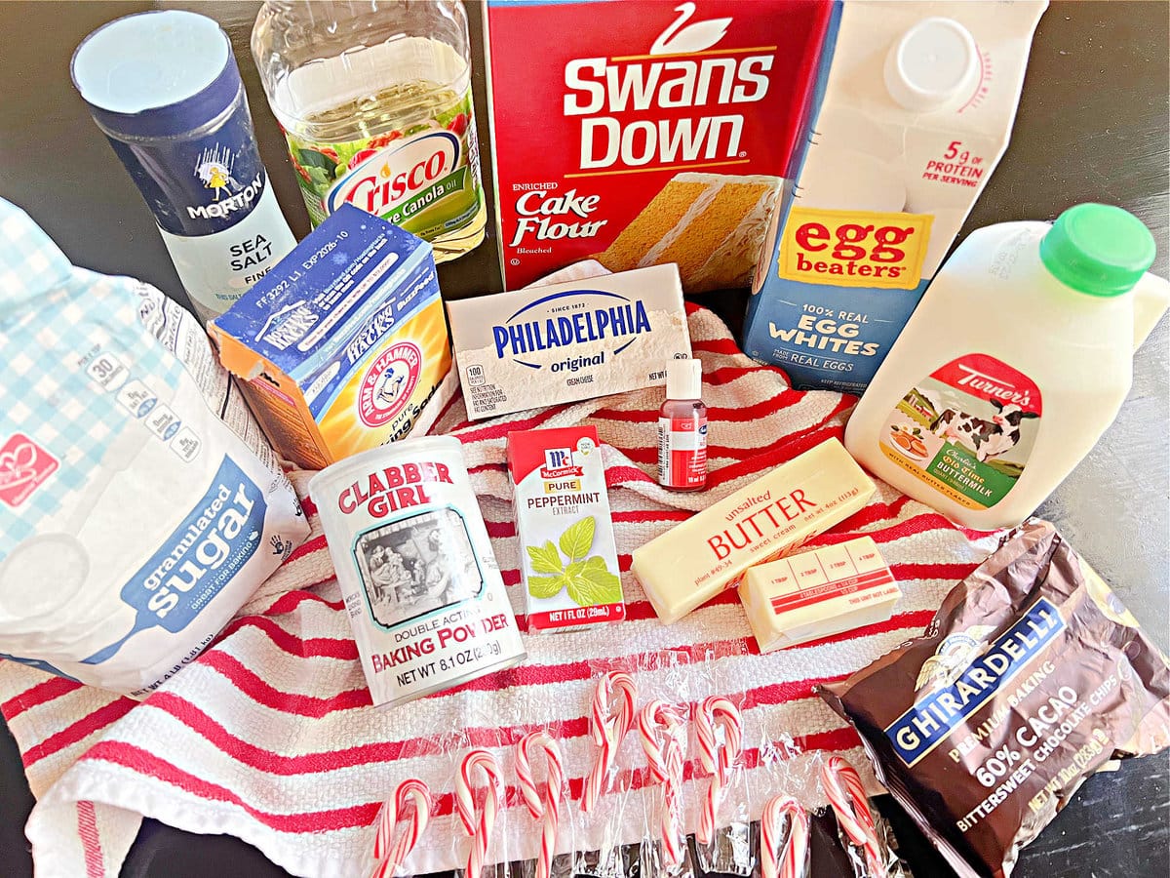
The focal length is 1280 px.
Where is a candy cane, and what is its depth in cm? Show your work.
Pixel: (666, 769)
Edges: (659, 698), (675, 865)
Apparent span = √((675 − 659)² + (865 − 698)²) = 168 px
Actual span ≈ 6.5 cm
Depth = focal length × actual span / apparent span = 1280 × 6.5 / 168 = 49.5 cm
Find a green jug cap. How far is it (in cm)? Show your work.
Pixel: (1098, 250)
Edges: (1040, 245), (1152, 253)
Apparent span = √((1152 − 1040)² + (253 − 245)²) = 112 px
Actual span ≈ 4.1 cm
Depth = focal length × actual span / apparent span = 1280 × 4.1 / 112 = 46.9 cm
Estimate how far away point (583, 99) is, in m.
0.53
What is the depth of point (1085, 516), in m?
0.57
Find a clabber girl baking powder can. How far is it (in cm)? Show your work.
Pixel: (416, 568)
Edges: (379, 449), (449, 687)
Apparent span = √((449 − 379)² + (687 − 449)²) = 248 px
Actual span ≈ 9.9 cm
Depth = focal length × actual span / apparent span = 1280 × 9.9 / 248 = 51.1 cm
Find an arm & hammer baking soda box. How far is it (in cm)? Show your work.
Pixel: (339, 339)
Edges: (281, 456), (396, 226)
Apparent span = √((396 − 281)² + (456 − 226)²) = 257 px
Actual span ≈ 10.5 cm
Depth = focal length × actual span / apparent span = 1280 × 10.5 / 257 = 52.3 cm
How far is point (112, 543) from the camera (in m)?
0.47
